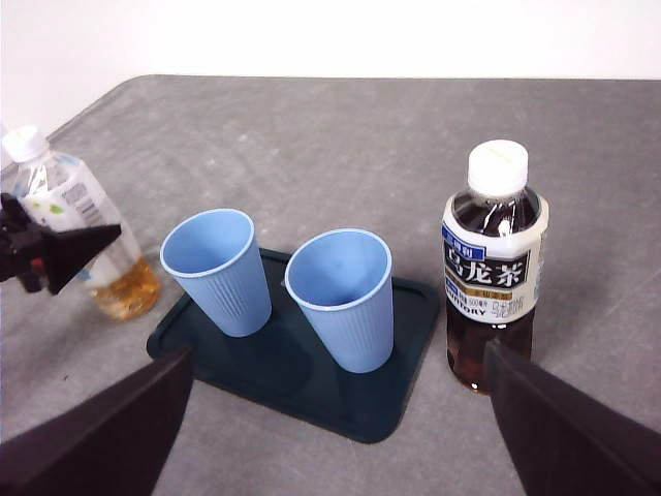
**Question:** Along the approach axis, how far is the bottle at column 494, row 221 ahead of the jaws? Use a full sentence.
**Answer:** For the fingertips to be even with the bottle at column 494, row 221, the arm must advance 5.6 in.

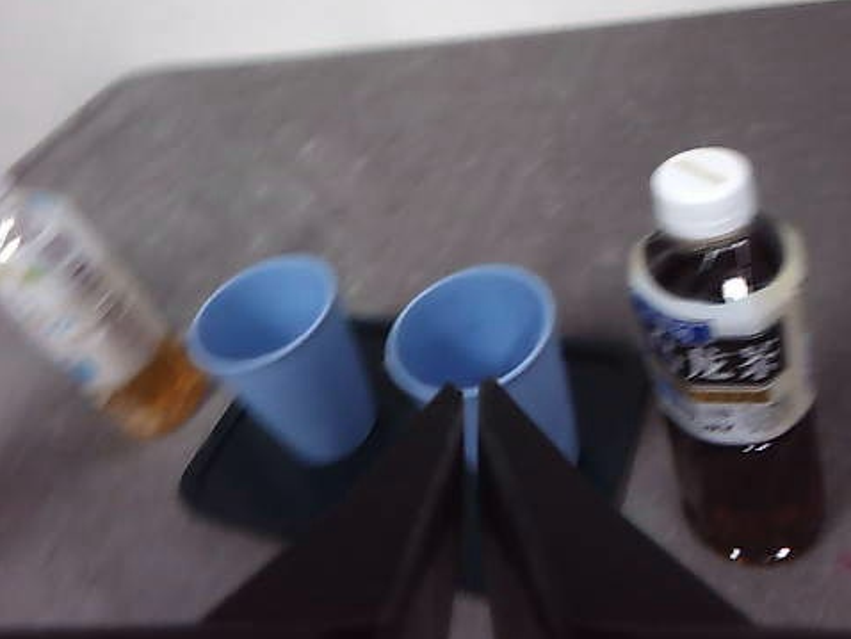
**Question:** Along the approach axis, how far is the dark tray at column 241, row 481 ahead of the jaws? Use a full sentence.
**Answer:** For the fingertips to be even with the dark tray at column 241, row 481, the arm must advance 11.5 in.

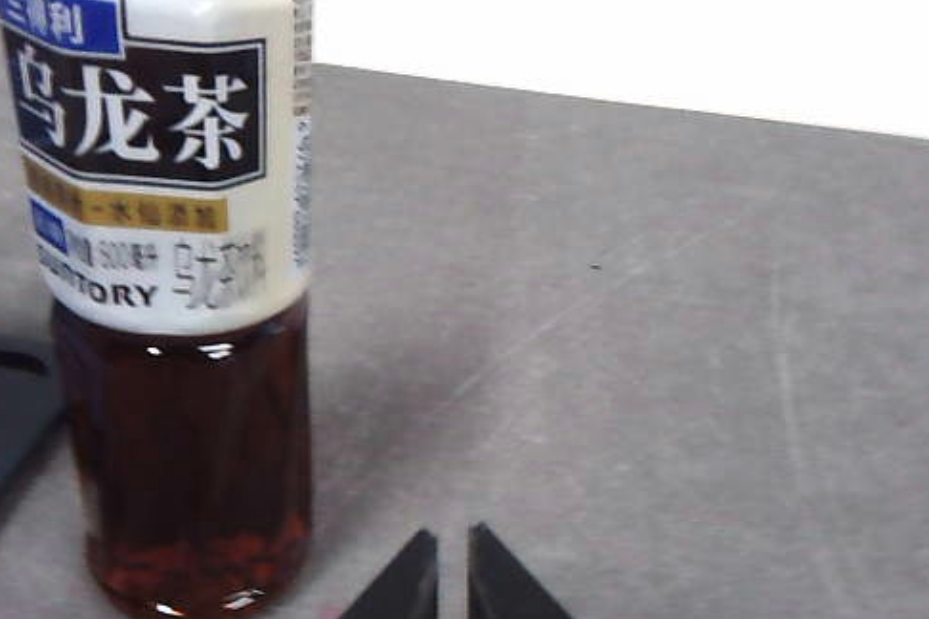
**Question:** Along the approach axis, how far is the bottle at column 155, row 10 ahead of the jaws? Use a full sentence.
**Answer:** For the fingertips to be even with the bottle at column 155, row 10, the arm must advance 2.4 in.

